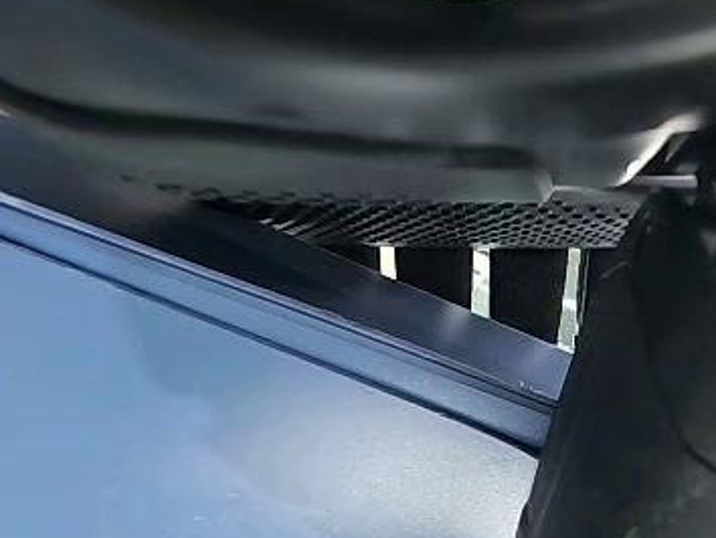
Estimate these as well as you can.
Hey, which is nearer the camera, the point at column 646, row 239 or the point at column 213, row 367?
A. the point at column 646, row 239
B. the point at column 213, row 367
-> A. the point at column 646, row 239
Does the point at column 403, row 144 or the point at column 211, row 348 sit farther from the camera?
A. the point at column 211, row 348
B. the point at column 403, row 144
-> A. the point at column 211, row 348
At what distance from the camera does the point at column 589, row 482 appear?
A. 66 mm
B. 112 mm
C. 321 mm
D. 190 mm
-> A. 66 mm
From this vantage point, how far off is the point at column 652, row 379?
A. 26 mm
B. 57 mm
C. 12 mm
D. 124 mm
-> B. 57 mm
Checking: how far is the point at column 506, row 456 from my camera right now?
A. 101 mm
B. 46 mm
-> A. 101 mm
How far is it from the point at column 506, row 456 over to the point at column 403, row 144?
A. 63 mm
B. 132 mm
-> A. 63 mm
